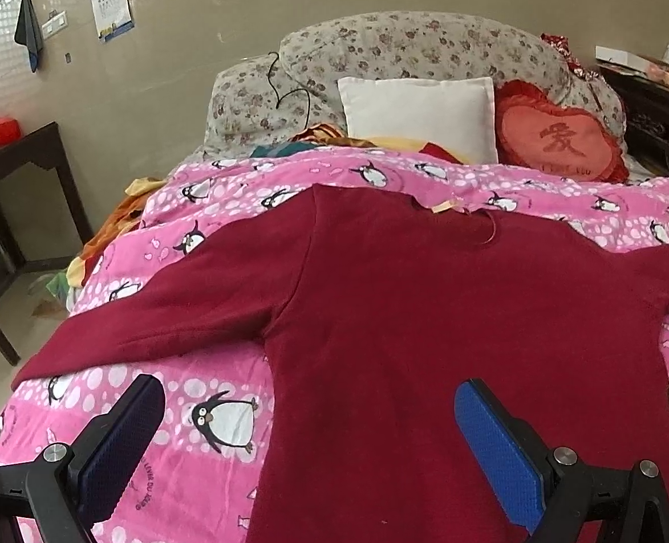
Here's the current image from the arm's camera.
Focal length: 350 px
- Euclidean distance the surface at (181, 45) to the surface at (248, 123): 55 centimetres
- depth to the dark red long-sleeved sweater near (428, 346): 27 centimetres
- the surface at (299, 495)–the surface at (61, 307) distance: 168 centimetres
- the surface at (313, 282) vs the white pillow closest: The surface at (313, 282)
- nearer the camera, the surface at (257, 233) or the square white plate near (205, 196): No square white plate visible
- red heart cushion (x, y): (555, 139)
